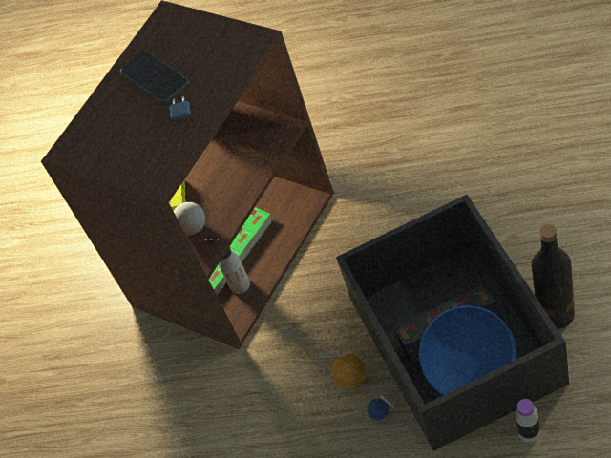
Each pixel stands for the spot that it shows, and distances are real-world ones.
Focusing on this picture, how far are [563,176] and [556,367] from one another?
0.53 meters

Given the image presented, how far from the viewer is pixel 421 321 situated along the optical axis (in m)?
2.49

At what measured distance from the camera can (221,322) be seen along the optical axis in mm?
2549

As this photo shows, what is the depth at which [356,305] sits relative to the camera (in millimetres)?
2571

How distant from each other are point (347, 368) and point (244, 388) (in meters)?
0.24

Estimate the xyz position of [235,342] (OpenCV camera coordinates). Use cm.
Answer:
(-14.9, 24.0, 260.8)

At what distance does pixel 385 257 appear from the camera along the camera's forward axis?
2.56 m

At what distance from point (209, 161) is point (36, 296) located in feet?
1.86

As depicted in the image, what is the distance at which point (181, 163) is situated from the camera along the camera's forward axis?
88.62 inches

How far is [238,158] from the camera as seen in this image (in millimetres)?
2576

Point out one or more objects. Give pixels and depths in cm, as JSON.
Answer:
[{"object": "bowl", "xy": [464, 347], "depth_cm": 245.4}, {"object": "bottle", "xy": [554, 279], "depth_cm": 234.9}]

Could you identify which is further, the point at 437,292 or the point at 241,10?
the point at 241,10

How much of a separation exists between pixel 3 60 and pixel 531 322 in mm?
1661

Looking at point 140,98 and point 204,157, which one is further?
point 204,157

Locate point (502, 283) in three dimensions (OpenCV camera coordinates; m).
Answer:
(0.406, 0.113, 2.537)

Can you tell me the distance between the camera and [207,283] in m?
2.43

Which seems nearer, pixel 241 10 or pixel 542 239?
pixel 542 239

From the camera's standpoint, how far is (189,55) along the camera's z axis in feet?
7.89
